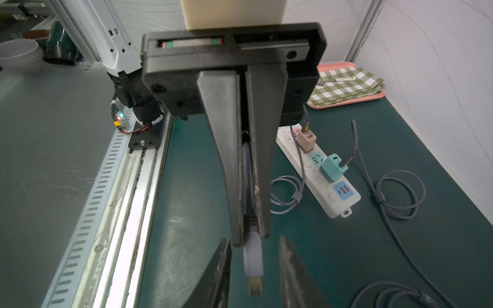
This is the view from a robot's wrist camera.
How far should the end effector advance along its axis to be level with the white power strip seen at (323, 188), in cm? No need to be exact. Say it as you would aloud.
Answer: Twenty-four centimetres.
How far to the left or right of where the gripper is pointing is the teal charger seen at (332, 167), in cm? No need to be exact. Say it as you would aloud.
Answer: Sixteen centimetres to the right.
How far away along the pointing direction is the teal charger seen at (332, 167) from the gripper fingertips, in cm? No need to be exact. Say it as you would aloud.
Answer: Twenty-five centimetres.
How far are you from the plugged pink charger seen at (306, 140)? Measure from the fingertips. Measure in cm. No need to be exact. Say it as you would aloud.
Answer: Thirty-three centimetres.
